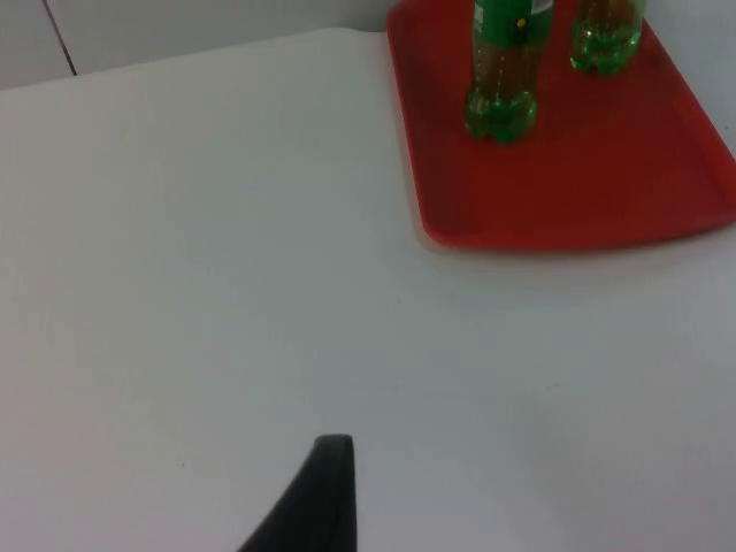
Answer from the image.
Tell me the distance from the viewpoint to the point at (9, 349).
49.2 cm
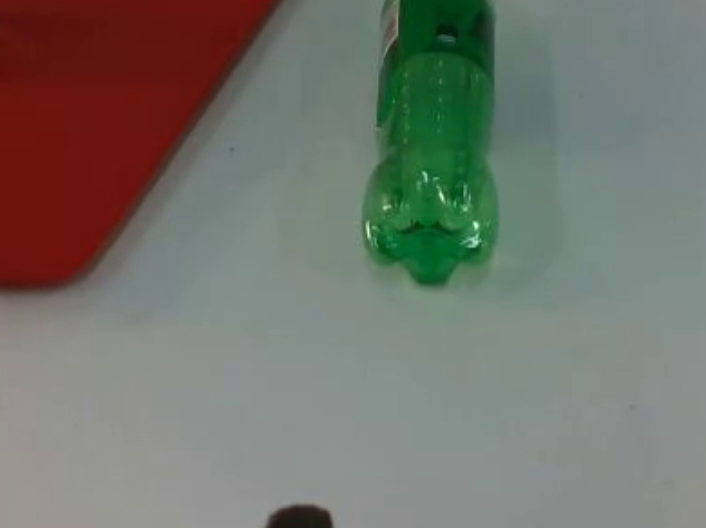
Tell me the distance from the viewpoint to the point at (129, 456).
45.5 cm
